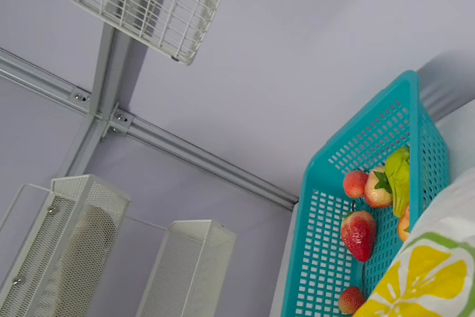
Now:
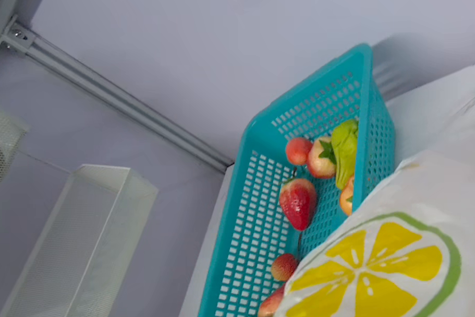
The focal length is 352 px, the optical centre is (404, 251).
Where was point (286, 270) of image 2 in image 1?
[352, 303]
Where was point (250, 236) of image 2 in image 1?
[317, 273]
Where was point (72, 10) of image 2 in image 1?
[157, 89]
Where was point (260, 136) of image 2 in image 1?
[319, 175]
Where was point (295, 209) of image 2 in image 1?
[357, 242]
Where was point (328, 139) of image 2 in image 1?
[382, 169]
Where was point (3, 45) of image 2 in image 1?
[110, 129]
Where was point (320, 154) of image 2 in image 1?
[376, 185]
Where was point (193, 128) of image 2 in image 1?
[262, 174]
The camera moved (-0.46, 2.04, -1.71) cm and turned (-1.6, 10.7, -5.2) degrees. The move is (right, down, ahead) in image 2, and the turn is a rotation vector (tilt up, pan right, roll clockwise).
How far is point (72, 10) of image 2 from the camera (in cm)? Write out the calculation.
In image 1: (157, 89)
Lens distortion: small, but non-square pixels can throw off triangulation
Depth: about 52.5 cm
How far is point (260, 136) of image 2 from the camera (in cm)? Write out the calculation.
In image 1: (319, 175)
Lens distortion: small, but non-square pixels can throw off triangulation
Depth: about 56.1 cm
